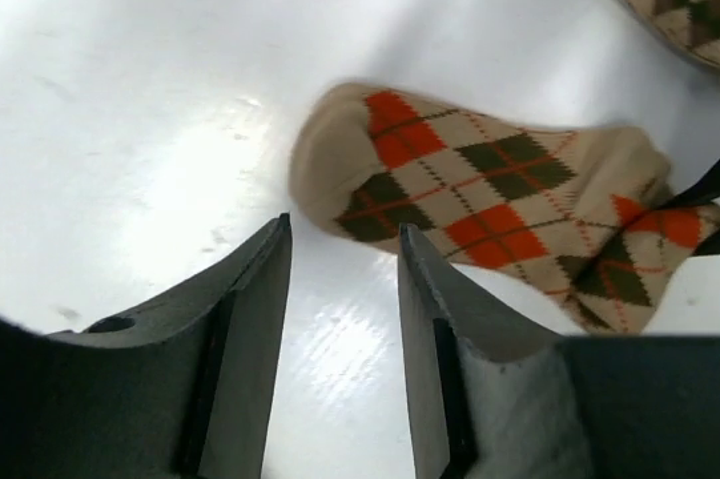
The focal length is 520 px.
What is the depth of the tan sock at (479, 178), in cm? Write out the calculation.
Physical size ~ 18.2 cm
Edges: (311, 115), (687, 257)
Apparent size = sqrt((687 - 311)**2 + (257 - 115)**2) = 402 px
Depth = focal length * physical size / apparent size = 520 * 18.2 / 402 = 23.5 cm
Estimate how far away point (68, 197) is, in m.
0.243
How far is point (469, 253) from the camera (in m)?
0.258
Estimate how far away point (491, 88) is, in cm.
26.1
